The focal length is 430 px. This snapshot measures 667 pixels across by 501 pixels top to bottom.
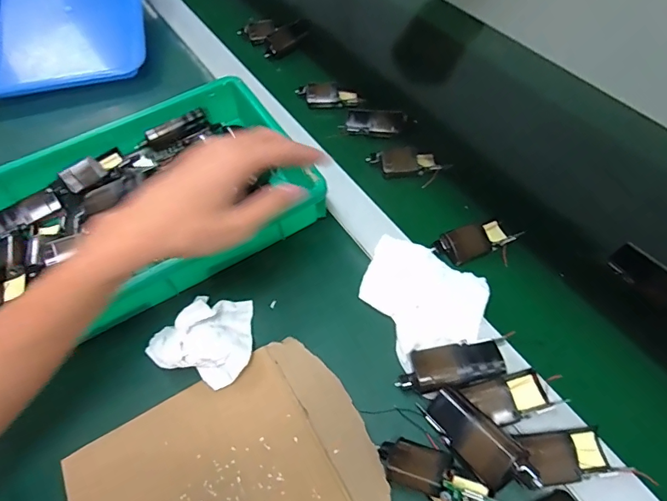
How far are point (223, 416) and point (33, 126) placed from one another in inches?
23.38

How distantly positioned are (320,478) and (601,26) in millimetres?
372

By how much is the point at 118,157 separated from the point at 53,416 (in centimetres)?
30.4

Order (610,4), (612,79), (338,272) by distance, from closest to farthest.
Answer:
(610,4), (612,79), (338,272)

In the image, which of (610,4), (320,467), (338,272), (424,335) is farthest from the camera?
(338,272)

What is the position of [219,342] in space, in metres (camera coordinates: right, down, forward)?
(-0.103, 0.084, 0.391)

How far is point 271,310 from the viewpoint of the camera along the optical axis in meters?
0.44

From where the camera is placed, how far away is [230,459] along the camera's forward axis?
1.177ft

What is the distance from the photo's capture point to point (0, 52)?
0.74 m

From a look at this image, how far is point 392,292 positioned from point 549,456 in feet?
0.61

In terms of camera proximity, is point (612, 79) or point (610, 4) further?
point (612, 79)

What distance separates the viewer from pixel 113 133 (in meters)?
0.52

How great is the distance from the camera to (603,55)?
0.27m

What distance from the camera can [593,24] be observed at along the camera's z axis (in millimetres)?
259

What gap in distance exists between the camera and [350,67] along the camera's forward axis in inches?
30.55

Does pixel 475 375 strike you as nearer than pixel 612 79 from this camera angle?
No

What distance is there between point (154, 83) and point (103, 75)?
7.6 centimetres

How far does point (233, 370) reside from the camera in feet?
1.28

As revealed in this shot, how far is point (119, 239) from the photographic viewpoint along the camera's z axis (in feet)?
0.92

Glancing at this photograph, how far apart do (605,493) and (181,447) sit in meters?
0.34

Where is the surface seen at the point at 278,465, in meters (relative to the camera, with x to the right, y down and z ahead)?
(-0.045, 0.176, 0.354)

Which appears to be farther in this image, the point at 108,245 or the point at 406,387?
the point at 406,387

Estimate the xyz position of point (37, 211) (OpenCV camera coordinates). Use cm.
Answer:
(-36.3, -4.7, 52.9)
